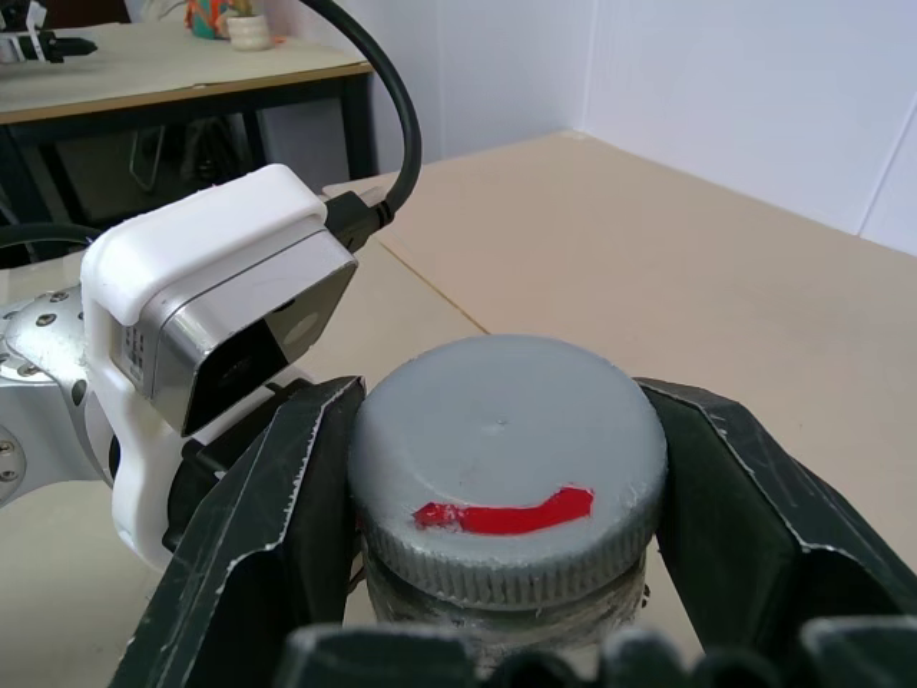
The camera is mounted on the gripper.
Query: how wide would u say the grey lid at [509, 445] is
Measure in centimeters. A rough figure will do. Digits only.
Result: 4
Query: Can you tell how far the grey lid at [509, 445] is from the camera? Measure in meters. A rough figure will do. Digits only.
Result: 0.08
